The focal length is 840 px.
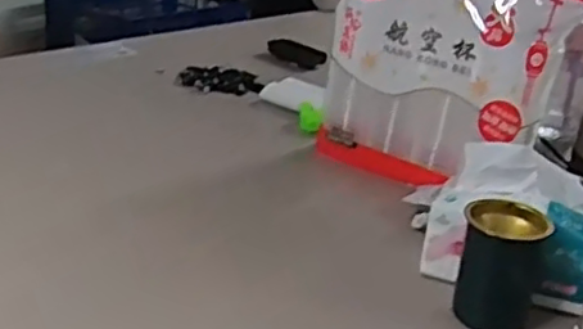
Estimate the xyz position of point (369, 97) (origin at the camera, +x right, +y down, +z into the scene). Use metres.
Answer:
(0.096, -0.084, 1.031)

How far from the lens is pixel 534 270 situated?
750mm

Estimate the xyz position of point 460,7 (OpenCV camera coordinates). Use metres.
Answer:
(0.191, -0.178, 0.929)

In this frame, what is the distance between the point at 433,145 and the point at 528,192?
238 millimetres

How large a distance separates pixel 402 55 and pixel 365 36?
0.056 m

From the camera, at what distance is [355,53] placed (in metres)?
1.024

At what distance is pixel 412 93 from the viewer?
0.991m

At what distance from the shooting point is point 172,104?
1261mm

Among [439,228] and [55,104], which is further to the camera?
[55,104]

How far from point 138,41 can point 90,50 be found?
0.080 meters

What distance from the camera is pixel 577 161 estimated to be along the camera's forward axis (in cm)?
104.8

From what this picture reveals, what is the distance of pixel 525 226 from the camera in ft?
2.404

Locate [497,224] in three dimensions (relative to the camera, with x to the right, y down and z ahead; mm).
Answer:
(184, 54, 738)

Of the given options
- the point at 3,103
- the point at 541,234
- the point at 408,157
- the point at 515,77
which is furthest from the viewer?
the point at 3,103

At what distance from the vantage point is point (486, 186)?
0.788 meters

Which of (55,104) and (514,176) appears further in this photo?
(55,104)

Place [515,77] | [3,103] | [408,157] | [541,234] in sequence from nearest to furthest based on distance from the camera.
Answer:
[541,234] < [515,77] < [408,157] < [3,103]

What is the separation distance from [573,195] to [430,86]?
25.9 centimetres

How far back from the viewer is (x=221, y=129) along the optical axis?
1202 mm

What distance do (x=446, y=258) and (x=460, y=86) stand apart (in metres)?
0.252

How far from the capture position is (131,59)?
4.450 feet

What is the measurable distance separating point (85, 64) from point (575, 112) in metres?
0.768

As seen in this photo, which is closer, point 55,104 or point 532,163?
point 532,163
